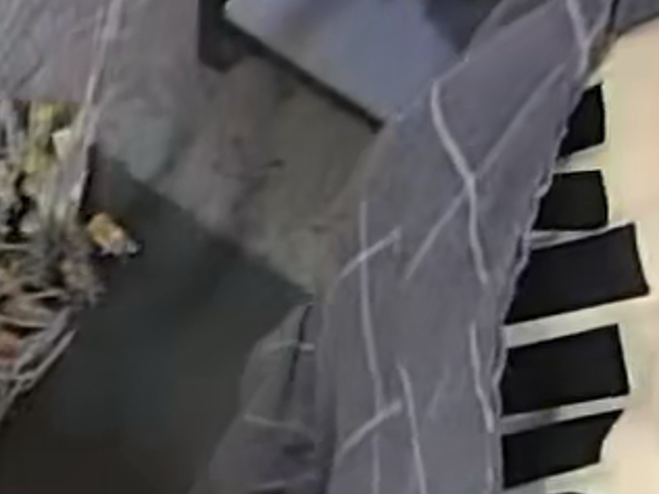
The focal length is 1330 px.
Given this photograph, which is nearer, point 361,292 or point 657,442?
point 657,442

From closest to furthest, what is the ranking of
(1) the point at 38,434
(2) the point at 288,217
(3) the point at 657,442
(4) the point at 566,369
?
1. (3) the point at 657,442
2. (4) the point at 566,369
3. (1) the point at 38,434
4. (2) the point at 288,217

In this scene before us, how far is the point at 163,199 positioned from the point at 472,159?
1238 mm

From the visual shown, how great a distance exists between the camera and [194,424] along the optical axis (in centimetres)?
141.3

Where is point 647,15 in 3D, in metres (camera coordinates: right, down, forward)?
(0.061, -0.044, 0.261)

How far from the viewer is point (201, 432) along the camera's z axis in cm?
141.0

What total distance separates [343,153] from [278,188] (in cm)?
9.3

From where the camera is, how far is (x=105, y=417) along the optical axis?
4.589 feet

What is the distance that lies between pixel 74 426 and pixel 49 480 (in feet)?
0.20

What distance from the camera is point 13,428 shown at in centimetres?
136.8

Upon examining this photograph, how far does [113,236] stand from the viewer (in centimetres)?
143.4

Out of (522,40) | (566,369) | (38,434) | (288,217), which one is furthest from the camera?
(288,217)

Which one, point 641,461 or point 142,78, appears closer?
point 641,461

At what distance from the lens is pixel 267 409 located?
1.980 feet

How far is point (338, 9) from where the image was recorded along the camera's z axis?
1553 millimetres

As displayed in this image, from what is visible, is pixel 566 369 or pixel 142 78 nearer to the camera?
pixel 566 369

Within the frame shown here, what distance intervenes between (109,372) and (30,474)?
134 millimetres

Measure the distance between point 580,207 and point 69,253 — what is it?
3.925ft

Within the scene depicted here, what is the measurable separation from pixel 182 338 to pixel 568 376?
46.79 inches

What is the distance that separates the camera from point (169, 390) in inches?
55.70

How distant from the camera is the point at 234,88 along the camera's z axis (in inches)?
63.29

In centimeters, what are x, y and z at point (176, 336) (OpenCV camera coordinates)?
(-16.5, 9.7, 143.2)

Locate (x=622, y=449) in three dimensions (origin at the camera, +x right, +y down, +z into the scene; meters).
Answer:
(0.051, 0.035, 0.240)
